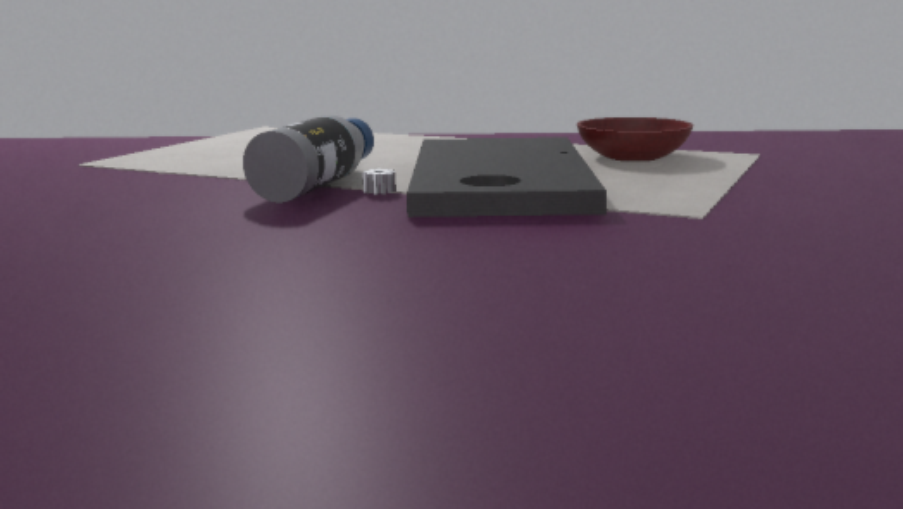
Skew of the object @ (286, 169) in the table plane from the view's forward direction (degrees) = 19
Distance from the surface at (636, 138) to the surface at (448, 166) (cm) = 14.6
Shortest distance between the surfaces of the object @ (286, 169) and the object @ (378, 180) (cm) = 1.6
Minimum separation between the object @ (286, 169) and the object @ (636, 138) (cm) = 15.1
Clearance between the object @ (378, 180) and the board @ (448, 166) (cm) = 1.2
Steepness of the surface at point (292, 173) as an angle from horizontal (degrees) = 90
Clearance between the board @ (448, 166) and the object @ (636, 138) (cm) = 0.9
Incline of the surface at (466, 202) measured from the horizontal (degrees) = 90
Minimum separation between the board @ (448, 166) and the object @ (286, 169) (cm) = 3.2
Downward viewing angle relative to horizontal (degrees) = 16
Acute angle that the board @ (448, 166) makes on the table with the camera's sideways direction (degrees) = 89
